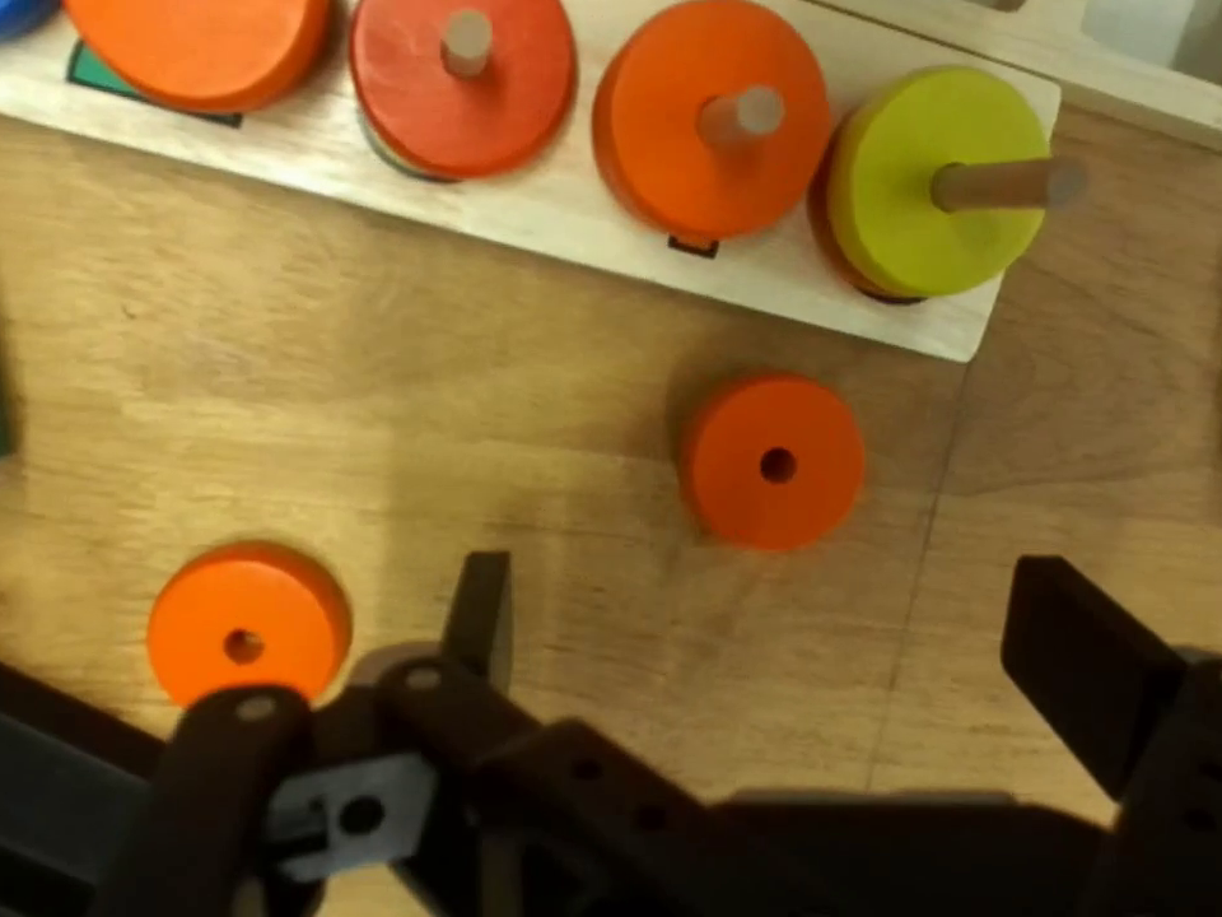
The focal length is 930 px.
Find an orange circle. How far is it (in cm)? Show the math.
Location: (775, 433)
Edge pixels: (680, 462), (864, 462)
Size in the image = 864 - 680 = 184 px
Physical size ~ 3.8 cm
Depth = focal length * physical size / size in the image = 930 * 3.8 / 184 = 19.2 cm
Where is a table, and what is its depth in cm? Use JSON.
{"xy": [432, 382], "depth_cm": 18.5}
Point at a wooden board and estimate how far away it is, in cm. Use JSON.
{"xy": [559, 220], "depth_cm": 16.8}
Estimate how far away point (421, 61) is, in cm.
14.9
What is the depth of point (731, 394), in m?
0.18
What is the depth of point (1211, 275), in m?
0.20
